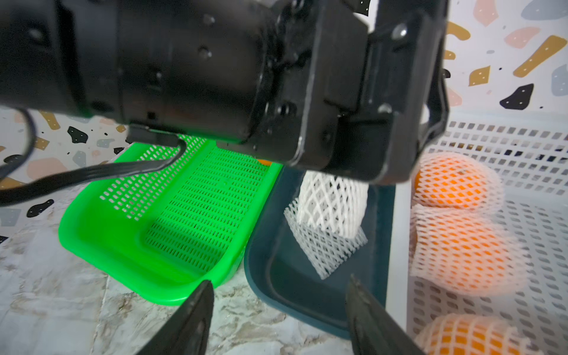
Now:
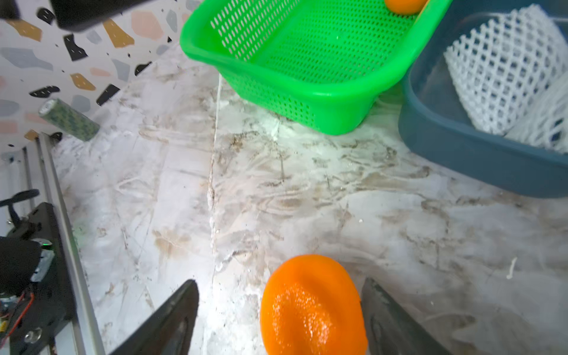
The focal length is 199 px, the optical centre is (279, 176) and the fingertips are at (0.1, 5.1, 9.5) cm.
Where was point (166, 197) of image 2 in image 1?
out of view
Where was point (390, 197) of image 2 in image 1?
[257, 349]
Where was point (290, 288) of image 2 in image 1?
out of view
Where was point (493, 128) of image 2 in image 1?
[323, 272]
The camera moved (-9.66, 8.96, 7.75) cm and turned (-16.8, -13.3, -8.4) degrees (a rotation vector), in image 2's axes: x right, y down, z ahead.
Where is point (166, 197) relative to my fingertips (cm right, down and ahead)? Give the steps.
Match in image 1: out of view, so can't triangulate
Depth ~ 26.7 cm
Right of the camera = (x - centre x) * depth / focal length = (166 - 279) * 26.7 / 199 = -15.2 cm
Down from the camera = (y - centre y) * depth / focal length = (197 - 176) * 26.7 / 199 = 2.8 cm
Offset = (right, down, depth) - fingertips = (-15.2, 2.8, 26.7) - (0.1, 5.1, 9.5) = (-15.3, -2.3, 17.2) cm
Would the fingertips close on that exact spot? no
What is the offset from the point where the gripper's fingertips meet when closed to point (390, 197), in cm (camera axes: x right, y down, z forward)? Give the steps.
Match in image 1: (257, 349)
Lens distortion: small
Corrected for the turn = (257, 349) rotated by (16.8, 13.3, 8.4) degrees = (286, 264)
Shift in x = 286 - 390 = -104 px
Pixels from centre = 286 - 279 = 7 px
Depth = (focal length * move right - pixels from centre * move ahead) / shift = (199 * (-9.66) - 7 * 7.75) / (-104) = (-1922.34 - 54.25) / (-104) = -1976.59 / (-104) = 19.0 cm
Right of the camera = (x - centre x) * depth / focal length = (390 - 279) * 19.0 / 199 = 10.6 cm
Down from the camera = (y - centre y) * depth / focal length = (197 - 176) * 19.0 / 199 = 2.0 cm
Offset = (right, down, depth) - fingertips = (10.6, 2.0, 19.0) - (0.1, 5.1, 9.5) = (10.5, -3.1, 9.5) cm
Would the fingertips close on that exact spot? no
